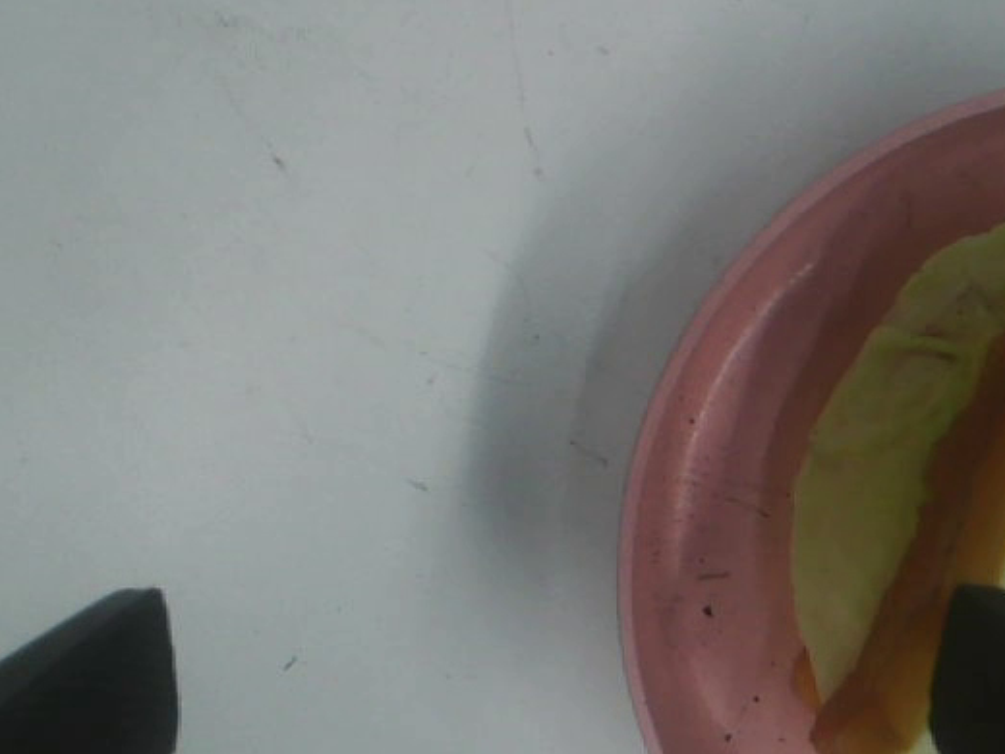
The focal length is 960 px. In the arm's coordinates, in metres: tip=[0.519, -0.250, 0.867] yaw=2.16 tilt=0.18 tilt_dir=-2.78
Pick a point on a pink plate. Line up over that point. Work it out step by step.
Pink plate: pixel (712, 642)
Going straight down, the gripper lands at: (524, 448)
Error right in the picture ≈ 0.045 m
Error up in the picture ≈ -0.046 m
Picture right, in the arm's axes = (cos(yaw), sin(yaw)) = (cos(2.16), sin(2.16)) = (-0.556, 0.831)
Picture up, in the arm's axes = (-sin(yaw), cos(yaw)) = (-0.831, -0.556)
Move = error right × picture right + error up × picture up = 0.045 × (-0.556, 0.831) + (-0.046) × (-0.831, -0.556) = (0.013, 0.063) m
New position = tip + move = (0.519, -0.250) + (0.013, 0.063) = (0.532, -0.187) m
Distance to move = √(0.013² + 0.063²) = 0.064 m
Already lined up (within 0.02 m)? 0.064 ≥ 0.02, so no
